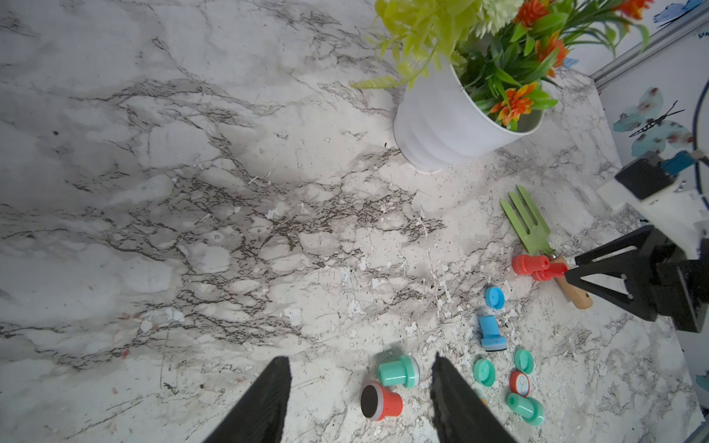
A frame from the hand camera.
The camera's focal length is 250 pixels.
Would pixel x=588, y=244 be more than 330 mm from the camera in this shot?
yes
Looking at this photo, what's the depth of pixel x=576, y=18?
188 mm
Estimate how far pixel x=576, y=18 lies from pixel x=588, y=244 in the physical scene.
392 mm
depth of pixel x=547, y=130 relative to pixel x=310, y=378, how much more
249 mm
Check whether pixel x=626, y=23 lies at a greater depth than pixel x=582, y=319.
no
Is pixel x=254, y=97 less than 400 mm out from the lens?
yes
